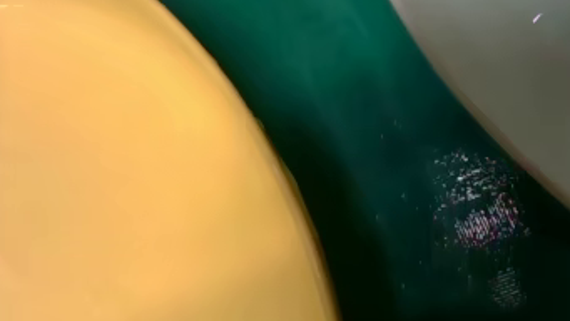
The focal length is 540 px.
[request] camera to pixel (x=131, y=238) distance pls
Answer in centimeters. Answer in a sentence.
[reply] The depth of pixel (x=131, y=238) is 12.0cm.
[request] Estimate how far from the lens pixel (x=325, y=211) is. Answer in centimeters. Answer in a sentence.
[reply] Seen from the camera, pixel (x=325, y=211) lies at a depth of 10.2cm.
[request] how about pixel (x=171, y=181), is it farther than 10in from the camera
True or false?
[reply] false
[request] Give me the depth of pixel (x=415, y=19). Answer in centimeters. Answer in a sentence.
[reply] The camera is separated from pixel (x=415, y=19) by 9.0cm.
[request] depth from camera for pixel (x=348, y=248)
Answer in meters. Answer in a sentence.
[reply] From where the picture was taken, pixel (x=348, y=248) is about 0.100m away.
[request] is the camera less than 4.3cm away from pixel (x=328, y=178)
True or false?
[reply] false
